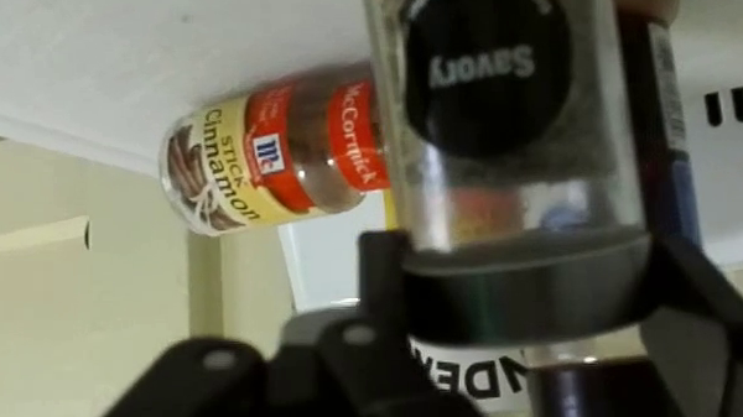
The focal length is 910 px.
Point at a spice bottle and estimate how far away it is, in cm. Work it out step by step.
Location: (270, 162)
Edges: (258, 91), (286, 222)
Apparent size = √((286 - 258)² + (222 - 91)²) = 134 px
Real size ≈ 4.3 cm
Distance = focal length × real size / apparent size = 910 × 4.3 / 134 = 29.2 cm
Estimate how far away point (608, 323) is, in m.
0.145
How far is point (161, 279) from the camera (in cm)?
60.5
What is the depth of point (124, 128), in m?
0.344
